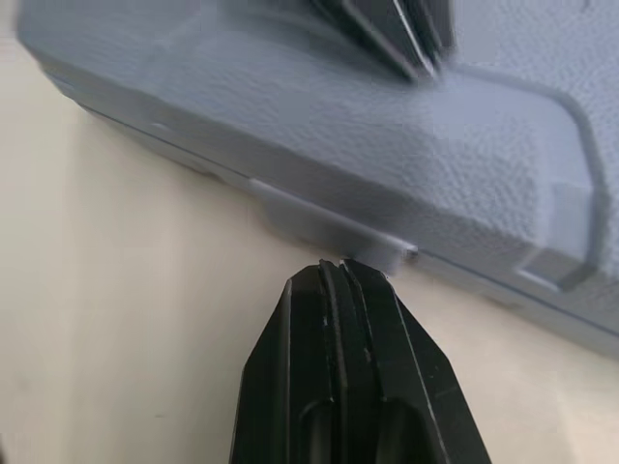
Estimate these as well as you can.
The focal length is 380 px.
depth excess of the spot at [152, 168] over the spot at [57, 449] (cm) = 2.3
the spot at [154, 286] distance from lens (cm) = 11.0
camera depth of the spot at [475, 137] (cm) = 6.5
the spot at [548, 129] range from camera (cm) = 6.5
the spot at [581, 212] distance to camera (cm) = 6.1
